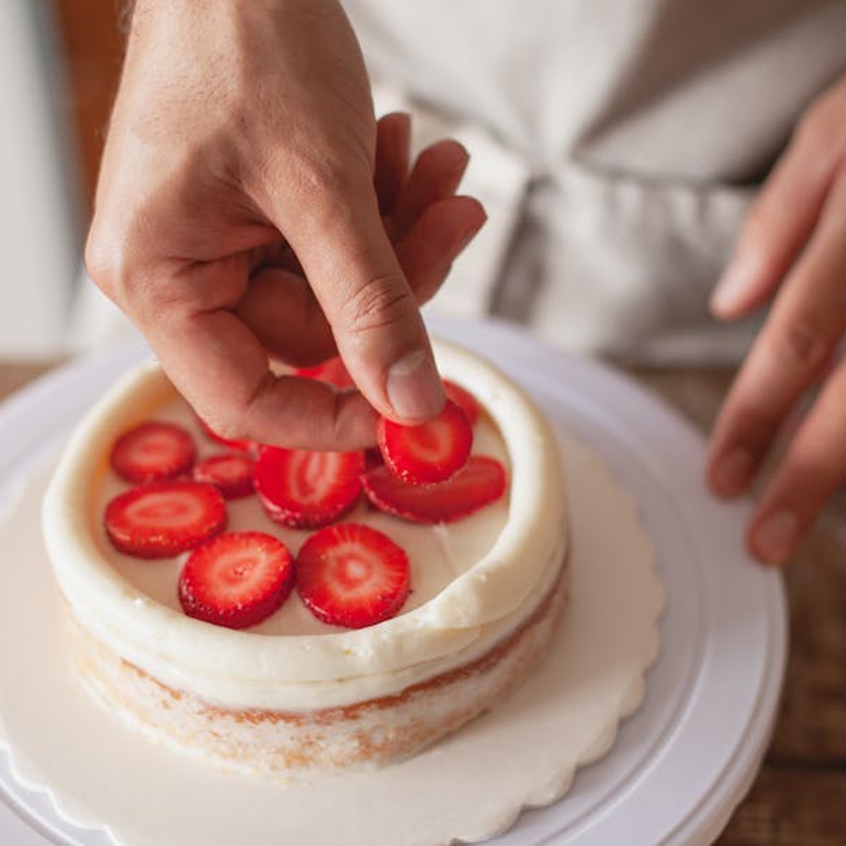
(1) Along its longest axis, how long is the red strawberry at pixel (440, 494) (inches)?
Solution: 1.7 in
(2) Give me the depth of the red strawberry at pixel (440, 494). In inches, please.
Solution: 21.6 in
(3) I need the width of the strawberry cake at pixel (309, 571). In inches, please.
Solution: 5.8 in
